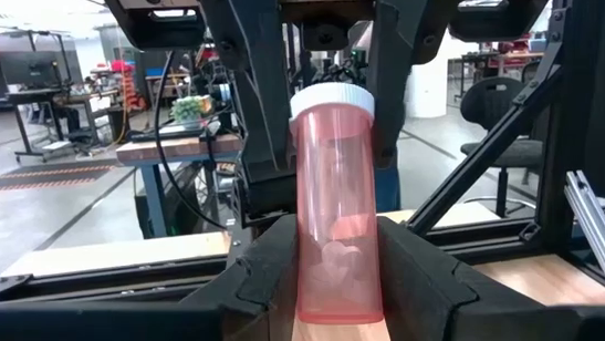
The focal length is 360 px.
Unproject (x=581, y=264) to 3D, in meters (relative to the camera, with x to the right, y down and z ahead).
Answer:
(0.335, 0.112, 0.420)

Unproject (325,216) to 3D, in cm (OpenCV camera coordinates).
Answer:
(0.6, 1.2, 9.5)

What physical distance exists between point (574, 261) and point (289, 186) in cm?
35.8

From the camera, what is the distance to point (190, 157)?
4.588ft

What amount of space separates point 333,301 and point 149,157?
1.413 m

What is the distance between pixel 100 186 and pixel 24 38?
312.9cm

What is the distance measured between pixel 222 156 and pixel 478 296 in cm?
137.8

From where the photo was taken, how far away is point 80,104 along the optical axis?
5.185 m

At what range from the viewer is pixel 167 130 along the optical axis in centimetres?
159.1

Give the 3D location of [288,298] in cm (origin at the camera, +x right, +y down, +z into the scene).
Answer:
(-0.3, 2.6, 7.4)

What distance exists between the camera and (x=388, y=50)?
129mm

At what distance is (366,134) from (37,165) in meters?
5.712

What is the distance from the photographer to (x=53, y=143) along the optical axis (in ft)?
16.535

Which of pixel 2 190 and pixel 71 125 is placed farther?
pixel 71 125

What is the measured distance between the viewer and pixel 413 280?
7.4 cm

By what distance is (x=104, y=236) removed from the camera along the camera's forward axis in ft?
8.213

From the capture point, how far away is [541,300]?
14.55 inches

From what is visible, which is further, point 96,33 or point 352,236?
point 96,33

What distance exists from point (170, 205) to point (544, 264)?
1.481 metres

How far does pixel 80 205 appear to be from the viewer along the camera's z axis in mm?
3130

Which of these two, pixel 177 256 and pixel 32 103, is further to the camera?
pixel 32 103

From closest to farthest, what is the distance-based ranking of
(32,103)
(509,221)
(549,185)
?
(549,185) < (509,221) < (32,103)

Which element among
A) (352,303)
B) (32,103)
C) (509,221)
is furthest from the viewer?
(32,103)
